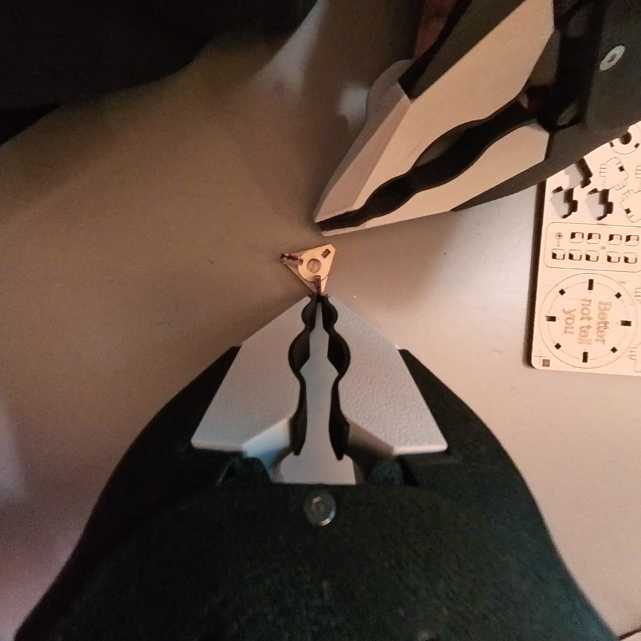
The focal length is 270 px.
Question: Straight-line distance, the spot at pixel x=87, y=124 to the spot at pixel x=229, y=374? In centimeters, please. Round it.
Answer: approximately 19 centimeters

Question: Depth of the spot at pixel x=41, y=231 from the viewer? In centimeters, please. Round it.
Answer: approximately 16 centimeters

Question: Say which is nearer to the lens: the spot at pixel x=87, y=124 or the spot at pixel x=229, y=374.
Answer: the spot at pixel x=229, y=374

